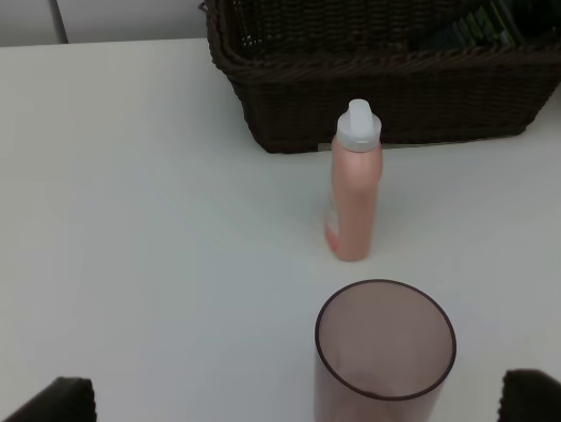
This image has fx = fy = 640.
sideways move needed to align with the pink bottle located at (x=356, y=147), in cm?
right 4.8 cm
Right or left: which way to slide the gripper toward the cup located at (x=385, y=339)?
right
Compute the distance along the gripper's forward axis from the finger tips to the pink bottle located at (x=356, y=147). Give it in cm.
29.4 cm
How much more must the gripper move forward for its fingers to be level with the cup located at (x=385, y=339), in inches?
8.5 in
